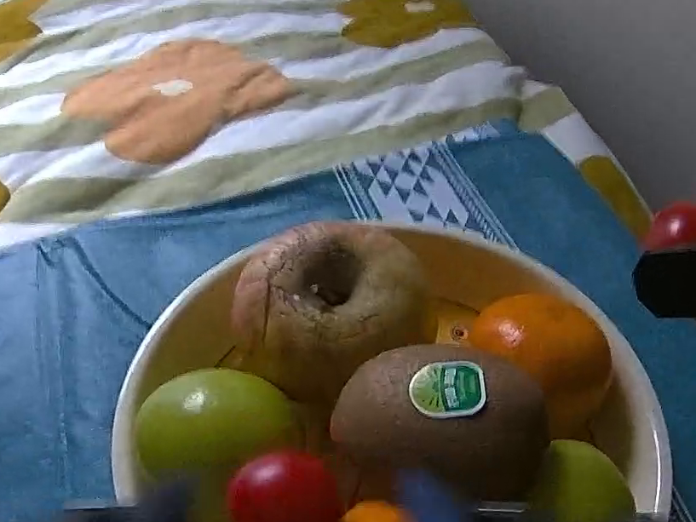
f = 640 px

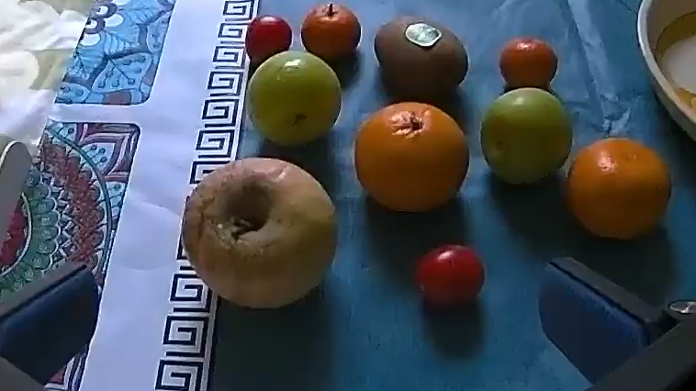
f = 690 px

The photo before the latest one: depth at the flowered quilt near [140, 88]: 31in
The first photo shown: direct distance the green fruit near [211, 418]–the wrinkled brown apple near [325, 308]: 2in
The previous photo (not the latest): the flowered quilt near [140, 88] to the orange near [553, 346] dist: 28in
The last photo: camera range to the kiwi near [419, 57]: 16in
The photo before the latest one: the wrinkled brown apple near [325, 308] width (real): 3in
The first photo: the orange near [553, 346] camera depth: 9in
